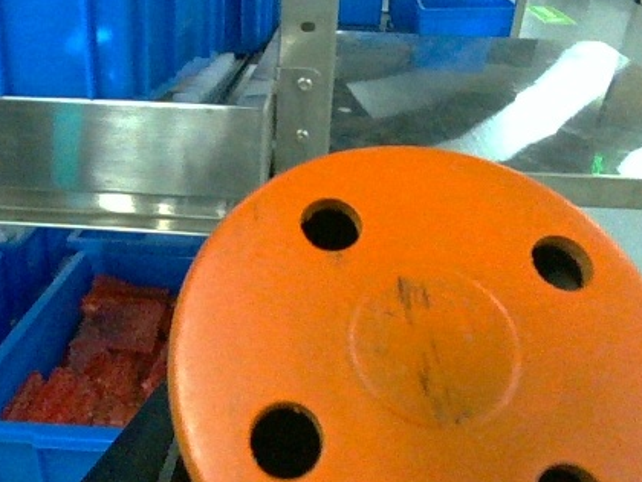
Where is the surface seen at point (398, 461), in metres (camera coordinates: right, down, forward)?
(0.009, 0.025, 0.071)

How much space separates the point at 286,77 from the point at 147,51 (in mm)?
140

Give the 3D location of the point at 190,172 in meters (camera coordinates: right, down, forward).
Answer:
(-0.095, -0.050, 0.437)

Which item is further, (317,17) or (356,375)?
(317,17)

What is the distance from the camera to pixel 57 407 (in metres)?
0.791

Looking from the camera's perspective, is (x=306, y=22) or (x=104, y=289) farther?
(x=104, y=289)

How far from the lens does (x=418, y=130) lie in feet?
2.561

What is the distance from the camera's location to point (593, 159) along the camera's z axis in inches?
29.04

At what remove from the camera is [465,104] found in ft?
2.877

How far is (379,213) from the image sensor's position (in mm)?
83

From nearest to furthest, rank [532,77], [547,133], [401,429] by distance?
1. [401,429]
2. [547,133]
3. [532,77]

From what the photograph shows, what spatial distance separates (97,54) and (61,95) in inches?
1.58

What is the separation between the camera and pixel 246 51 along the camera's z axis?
0.884 m

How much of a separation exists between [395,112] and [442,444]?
2.583 feet

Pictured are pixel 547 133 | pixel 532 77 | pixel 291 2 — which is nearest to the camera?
pixel 291 2

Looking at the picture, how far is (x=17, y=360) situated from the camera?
2.697 ft

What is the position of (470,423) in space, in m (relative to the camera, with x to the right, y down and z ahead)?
(0.017, 0.021, 0.074)

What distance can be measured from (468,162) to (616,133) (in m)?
0.821

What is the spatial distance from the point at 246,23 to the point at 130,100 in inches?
19.60

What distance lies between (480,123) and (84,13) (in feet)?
1.847

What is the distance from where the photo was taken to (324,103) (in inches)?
21.70

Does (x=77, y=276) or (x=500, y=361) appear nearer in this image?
(x=500, y=361)

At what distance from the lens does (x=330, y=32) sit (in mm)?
521
